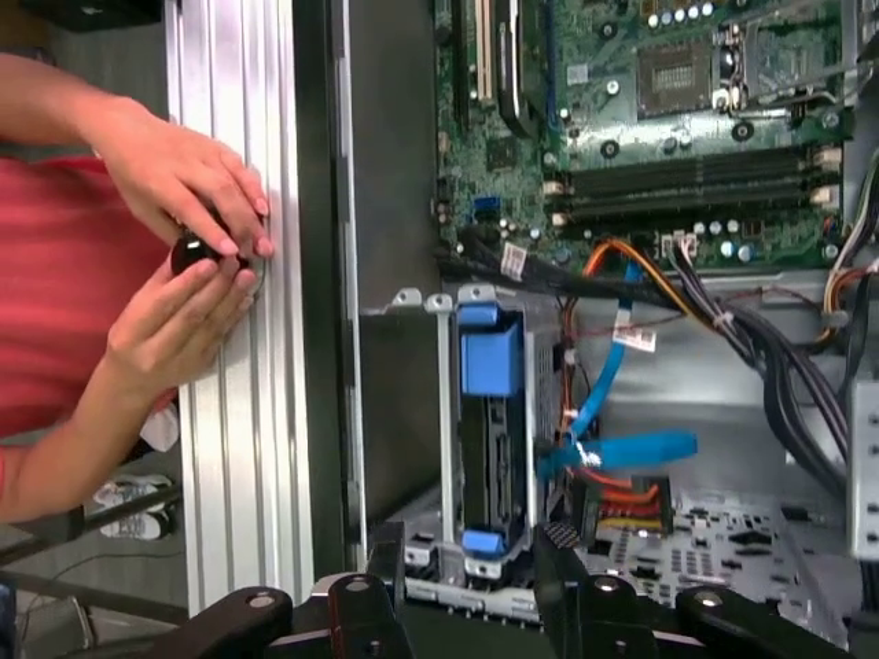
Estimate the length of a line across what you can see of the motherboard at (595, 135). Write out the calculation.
True size ≈ 24.8 cm
Opposite edges: (438, 135), (850, 135)
Apparent size = 850 - 438 = 412 px
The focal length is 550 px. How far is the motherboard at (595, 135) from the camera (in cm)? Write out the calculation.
Distance from the camera = focal length × true size / apparent size = 550 × 24.8 / 412 = 33.1 cm
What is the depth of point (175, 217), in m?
0.44
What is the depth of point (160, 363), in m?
0.46
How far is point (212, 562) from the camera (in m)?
0.53
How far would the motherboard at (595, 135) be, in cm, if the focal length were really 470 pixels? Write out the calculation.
Distance from the camera = focal length × true size / apparent size = 470 × 24.8 / 412 = 28.3 cm
